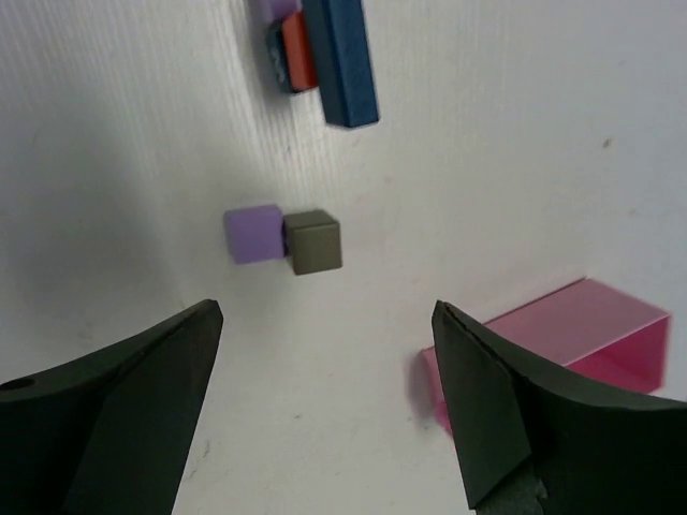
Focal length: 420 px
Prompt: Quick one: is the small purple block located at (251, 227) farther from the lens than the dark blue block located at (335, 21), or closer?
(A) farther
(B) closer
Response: (A) farther

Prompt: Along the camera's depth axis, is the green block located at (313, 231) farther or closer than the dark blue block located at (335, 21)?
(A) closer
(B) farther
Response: (B) farther

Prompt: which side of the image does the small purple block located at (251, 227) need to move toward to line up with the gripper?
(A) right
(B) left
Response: (A) right

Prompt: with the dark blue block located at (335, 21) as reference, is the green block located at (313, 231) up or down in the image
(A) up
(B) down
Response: (B) down

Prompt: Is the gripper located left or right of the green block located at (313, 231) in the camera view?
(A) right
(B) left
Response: (A) right

